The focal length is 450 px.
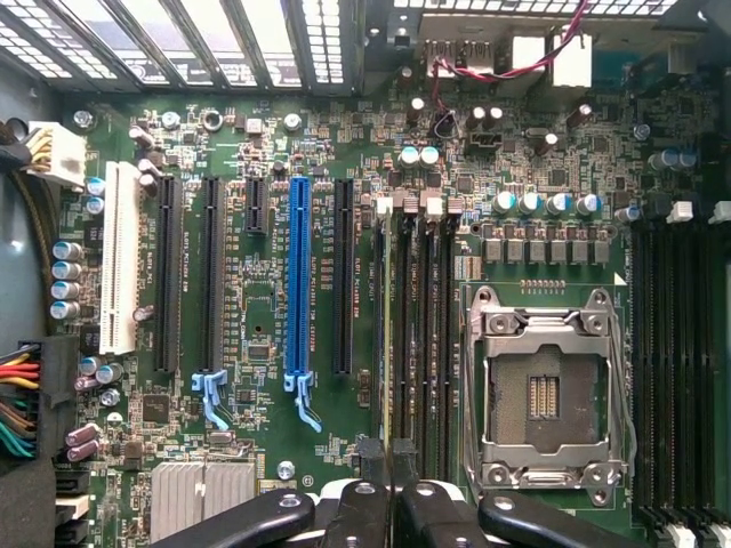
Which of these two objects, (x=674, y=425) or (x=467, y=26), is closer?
(x=467, y=26)

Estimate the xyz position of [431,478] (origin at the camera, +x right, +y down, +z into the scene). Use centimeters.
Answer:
(3.1, 9.4, 21.1)

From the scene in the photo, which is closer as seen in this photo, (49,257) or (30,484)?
(30,484)

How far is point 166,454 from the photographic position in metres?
0.212

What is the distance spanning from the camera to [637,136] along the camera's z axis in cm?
22.2

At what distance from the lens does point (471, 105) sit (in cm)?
22.0

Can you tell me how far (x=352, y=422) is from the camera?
214 mm

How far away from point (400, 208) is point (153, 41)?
0.404 feet

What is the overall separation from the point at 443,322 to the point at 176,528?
0.506ft

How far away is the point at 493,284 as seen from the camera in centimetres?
21.8

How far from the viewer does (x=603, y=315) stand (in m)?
0.214

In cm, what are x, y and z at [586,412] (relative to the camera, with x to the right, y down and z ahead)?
(10.7, 6.4, 21.5)

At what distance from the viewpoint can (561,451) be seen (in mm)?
211

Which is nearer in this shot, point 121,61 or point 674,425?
point 121,61

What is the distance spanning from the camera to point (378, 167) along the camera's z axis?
0.219 meters

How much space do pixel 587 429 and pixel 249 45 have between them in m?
0.229

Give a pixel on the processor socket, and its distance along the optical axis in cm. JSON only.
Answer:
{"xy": [544, 394], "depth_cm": 21.4}

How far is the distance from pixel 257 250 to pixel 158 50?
3.67 inches
